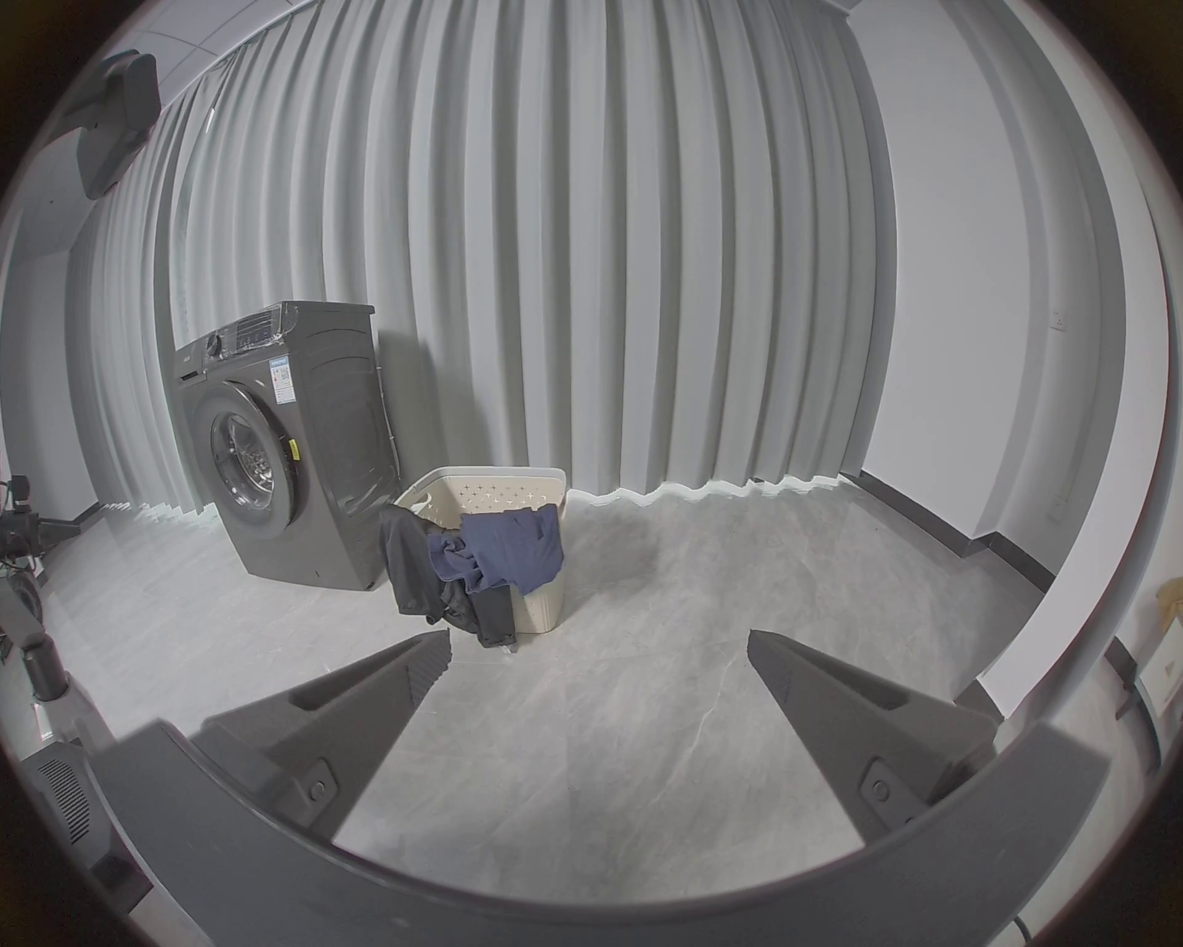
The blue garment located at x=511, y=547 has a width of 13.2 centimetres.
Out of the beige laundry basket and the blue garment located at x=511, y=547, the one further from the camera is the beige laundry basket.
